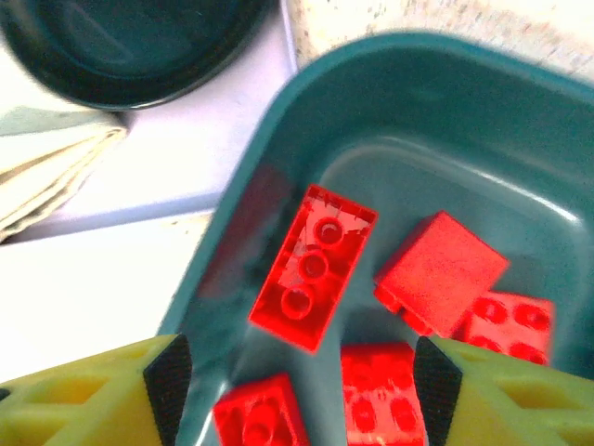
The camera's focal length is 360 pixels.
Would the fingertips end up beyond the round black pan seen at (121, 46) if the gripper moved forward exactly 6cm? Return a boolean.
Answer:
False
In this photo, which way must the round black pan seen at (121, 46) travel vertically to reach the soft folded cloth seen at (46, 177): up or down?
Answer:
Down.
Image-frame direction for moving the soft folded cloth seen at (46, 177) into line with the gripper: left or right?
Answer:
Right.
